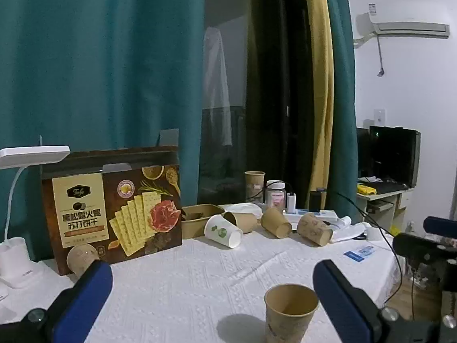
Query: Tell me the width of the white cup seen at 219,229 in the real world. Use mm.
Result: Around 63 millimetres
Query: Longest visible extent of the white cup seen at 219,229 in mm?
Result: Around 100 millimetres
Query: please estimate depth for the white cup seen at 219,229
Use mm.
Result: Around 634 millimetres
Query: Hey, which is nearer the camera, the cracker box seen at 117,202 or the brown paper cup seen at 291,304?
Result: The brown paper cup
